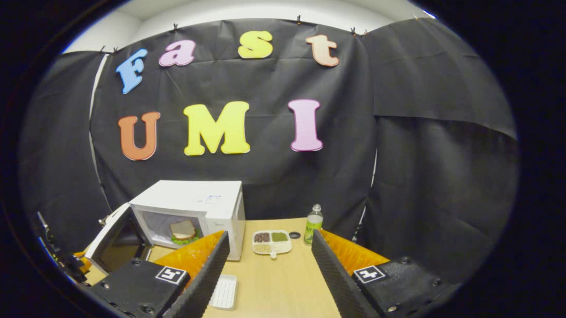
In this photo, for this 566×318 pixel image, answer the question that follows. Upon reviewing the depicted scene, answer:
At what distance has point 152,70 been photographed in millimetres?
623

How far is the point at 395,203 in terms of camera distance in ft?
2.47

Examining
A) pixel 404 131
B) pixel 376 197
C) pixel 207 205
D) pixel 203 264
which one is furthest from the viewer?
pixel 376 197

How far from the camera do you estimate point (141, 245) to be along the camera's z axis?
392 mm

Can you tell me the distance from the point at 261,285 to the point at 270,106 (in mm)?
905

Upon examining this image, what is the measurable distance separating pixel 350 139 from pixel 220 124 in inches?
28.66

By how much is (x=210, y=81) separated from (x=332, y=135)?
762 mm

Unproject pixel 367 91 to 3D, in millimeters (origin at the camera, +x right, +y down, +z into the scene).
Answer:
(527, -473, 856)

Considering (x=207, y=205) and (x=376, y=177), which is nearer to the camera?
(x=207, y=205)

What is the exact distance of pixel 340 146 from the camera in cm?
92.0

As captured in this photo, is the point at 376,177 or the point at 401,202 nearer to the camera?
the point at 401,202

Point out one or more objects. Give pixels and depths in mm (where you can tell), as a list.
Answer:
- white divided tray [272, 241]: 626 mm
- green bottle [313, 223]: 575 mm
- microwave oven [189, 214]: 441 mm
- wooden table [273, 295]

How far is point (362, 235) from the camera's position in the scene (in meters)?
0.99

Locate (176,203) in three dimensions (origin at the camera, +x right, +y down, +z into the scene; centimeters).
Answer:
(-37.0, 17.3, 47.9)

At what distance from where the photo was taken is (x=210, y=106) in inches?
31.76

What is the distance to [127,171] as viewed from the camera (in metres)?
0.71

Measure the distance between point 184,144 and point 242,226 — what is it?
0.58 m

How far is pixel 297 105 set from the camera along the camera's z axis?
85.8 cm
